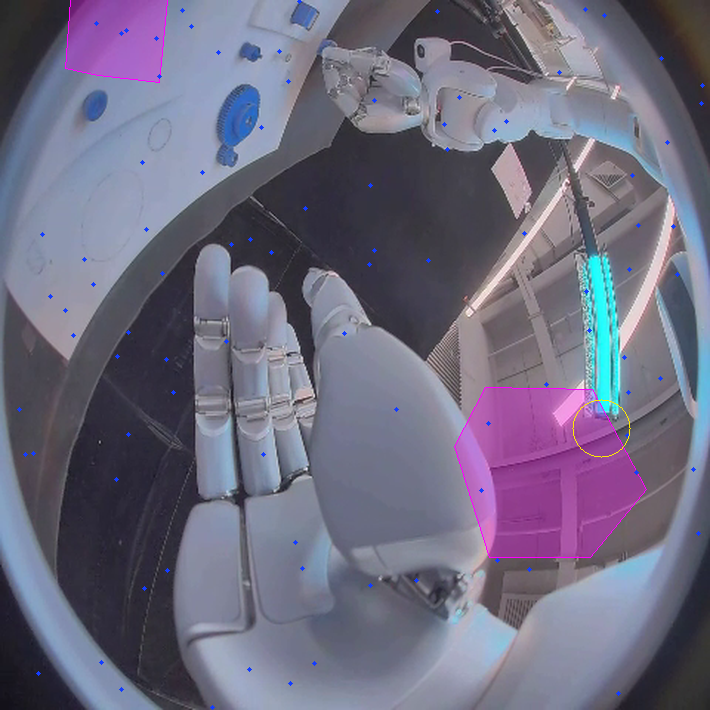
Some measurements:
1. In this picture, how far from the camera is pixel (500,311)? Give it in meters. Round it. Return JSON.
{"answer_m": 2.61}
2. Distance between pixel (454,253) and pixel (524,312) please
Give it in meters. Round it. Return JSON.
{"answer_m": 2.39}
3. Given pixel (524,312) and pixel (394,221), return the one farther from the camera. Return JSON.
{"answer": "pixel (524,312)"}
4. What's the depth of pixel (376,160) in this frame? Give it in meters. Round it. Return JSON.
{"answer_m": 0.75}
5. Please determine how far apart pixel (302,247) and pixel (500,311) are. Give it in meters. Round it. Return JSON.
{"answer_m": 3.14}
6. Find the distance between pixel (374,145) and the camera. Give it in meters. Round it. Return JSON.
{"answer_m": 0.72}
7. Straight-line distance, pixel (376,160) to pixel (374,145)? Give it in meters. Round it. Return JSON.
{"answer_m": 0.06}
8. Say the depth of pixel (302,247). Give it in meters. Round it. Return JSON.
{"answer_m": 0.89}
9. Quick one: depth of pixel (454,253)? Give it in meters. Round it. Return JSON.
{"answer_m": 0.94}
